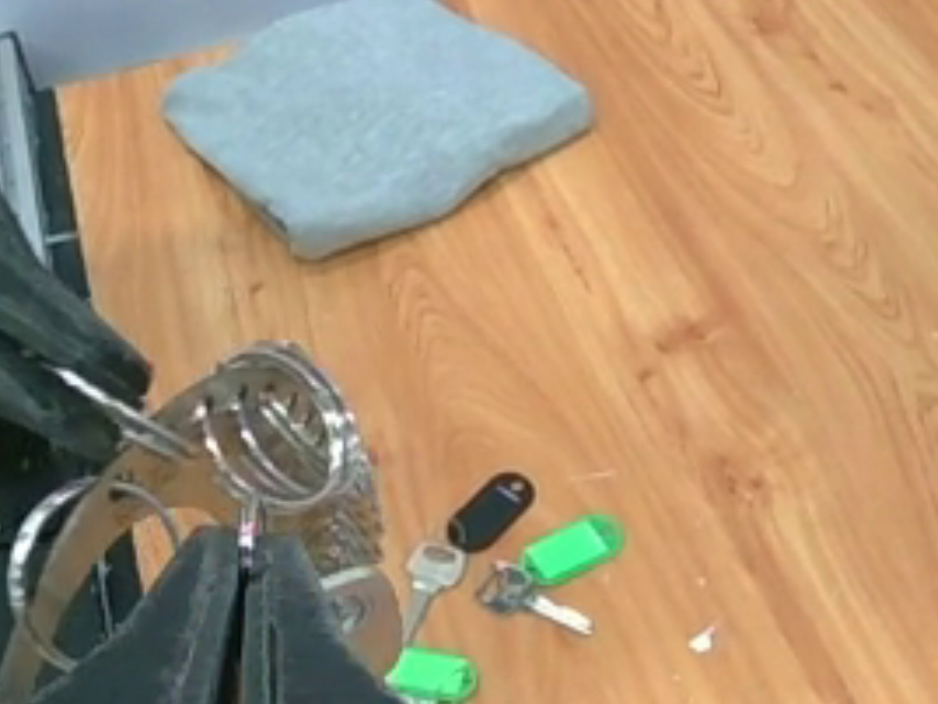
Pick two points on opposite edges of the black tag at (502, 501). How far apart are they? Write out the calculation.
Actual size ≈ 4.5 cm
Edge pixels: (459, 545), (526, 478)
Size in pixels = √((526 − 459)² + (545 − 478)²) = 95 px
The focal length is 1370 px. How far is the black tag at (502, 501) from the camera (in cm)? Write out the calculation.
Distance = focal length × actual size ÷ size in pixels = 1370 × 4.5 ÷ 95 = 64.9 cm
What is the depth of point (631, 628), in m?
0.57
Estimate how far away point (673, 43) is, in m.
0.81
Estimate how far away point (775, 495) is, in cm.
60.8
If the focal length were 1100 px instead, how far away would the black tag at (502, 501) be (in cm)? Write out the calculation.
Distance = focal length × actual size ÷ size in pixels = 1100 × 4.5 ÷ 95 = 52.1 cm
